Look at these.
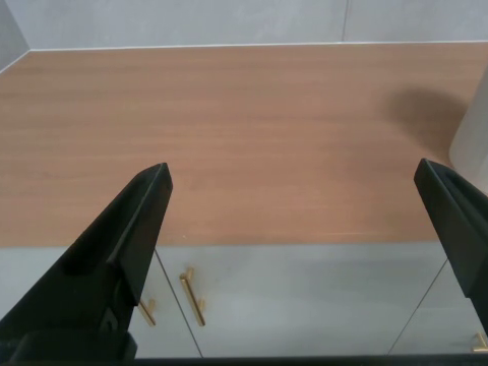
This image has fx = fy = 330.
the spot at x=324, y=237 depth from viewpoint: 37 cm
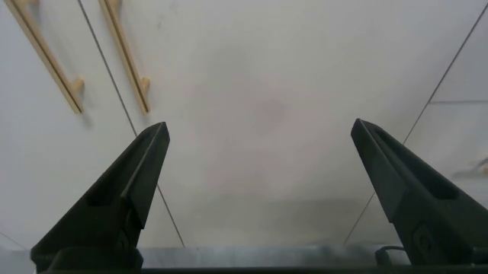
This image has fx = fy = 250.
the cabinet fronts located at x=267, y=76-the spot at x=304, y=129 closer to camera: the cabinet fronts located at x=267, y=76
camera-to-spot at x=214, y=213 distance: 48 cm
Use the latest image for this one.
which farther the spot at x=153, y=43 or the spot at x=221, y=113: the spot at x=221, y=113
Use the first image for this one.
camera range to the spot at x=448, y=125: 51 cm
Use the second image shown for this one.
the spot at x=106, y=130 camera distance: 31 cm
